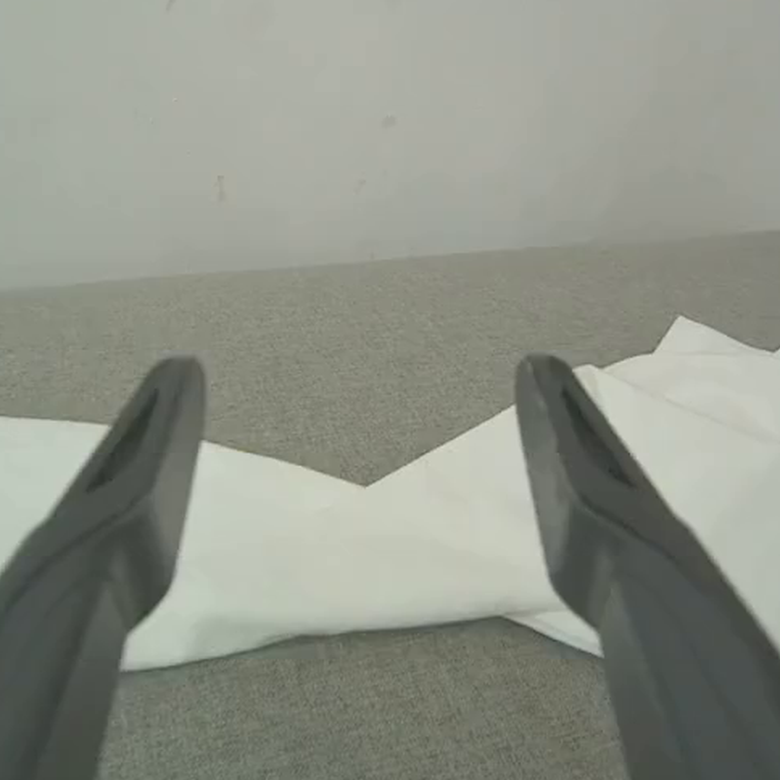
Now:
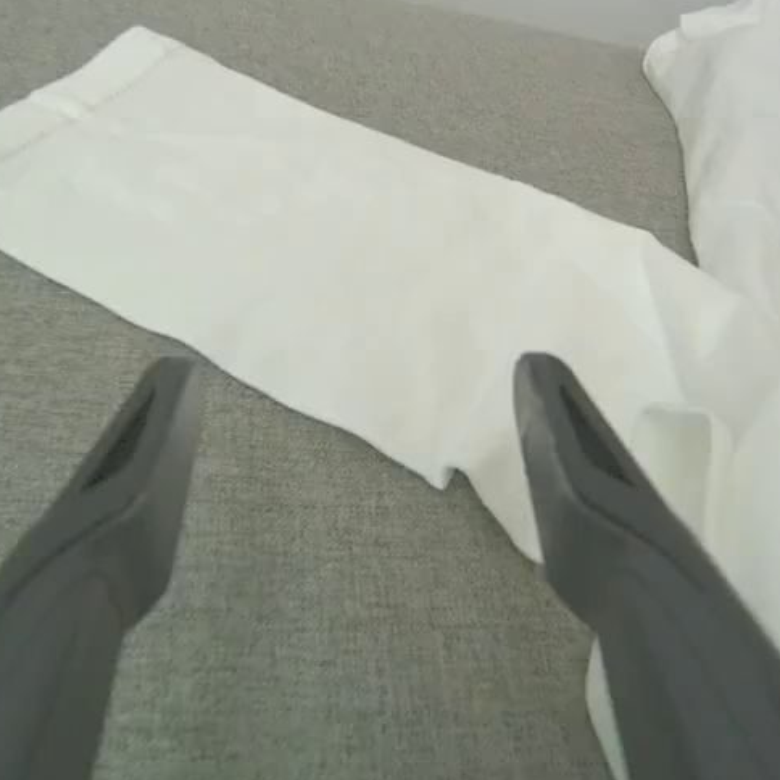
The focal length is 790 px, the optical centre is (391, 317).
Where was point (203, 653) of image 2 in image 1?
out of view
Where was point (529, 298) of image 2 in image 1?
hidden
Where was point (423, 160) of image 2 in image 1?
[86, 440]
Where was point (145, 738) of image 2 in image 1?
out of view
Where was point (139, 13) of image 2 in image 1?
out of view
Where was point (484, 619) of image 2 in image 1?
out of view
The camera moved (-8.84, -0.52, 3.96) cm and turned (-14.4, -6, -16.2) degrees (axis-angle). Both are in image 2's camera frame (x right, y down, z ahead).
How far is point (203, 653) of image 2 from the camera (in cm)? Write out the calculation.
Same point in image 1: out of view, so can't triangulate
Estimated depth ≈ 14.6 cm
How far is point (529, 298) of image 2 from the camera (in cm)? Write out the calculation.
Same point in image 1: hidden, so can't triangulate
Estimated depth ≈ 21.7 cm
